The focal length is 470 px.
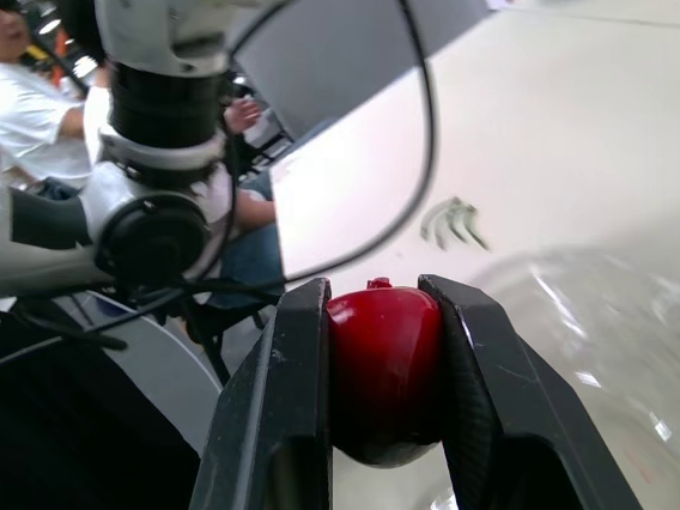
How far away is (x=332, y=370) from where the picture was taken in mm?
76

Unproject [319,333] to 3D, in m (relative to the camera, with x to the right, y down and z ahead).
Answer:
(-0.003, 0.012, 0.071)

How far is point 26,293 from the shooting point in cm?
26.7

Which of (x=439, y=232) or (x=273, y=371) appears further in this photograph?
(x=439, y=232)

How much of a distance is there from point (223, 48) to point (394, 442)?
21.8 cm

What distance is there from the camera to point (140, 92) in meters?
0.228

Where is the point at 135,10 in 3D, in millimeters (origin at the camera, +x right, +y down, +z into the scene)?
(-89, -107, 201)

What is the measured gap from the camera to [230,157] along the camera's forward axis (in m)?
0.294

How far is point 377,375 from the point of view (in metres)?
0.074

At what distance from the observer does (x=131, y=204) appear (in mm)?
252

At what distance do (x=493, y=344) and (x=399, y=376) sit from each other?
0.050 feet

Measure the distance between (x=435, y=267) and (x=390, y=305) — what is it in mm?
256

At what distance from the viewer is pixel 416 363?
0.245ft

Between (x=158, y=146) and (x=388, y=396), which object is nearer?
(x=388, y=396)

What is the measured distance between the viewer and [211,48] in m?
0.228

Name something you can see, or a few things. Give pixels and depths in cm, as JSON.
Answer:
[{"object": "glossy round cherry", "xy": [384, 374], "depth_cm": 7.4}]

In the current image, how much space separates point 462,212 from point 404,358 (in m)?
0.297
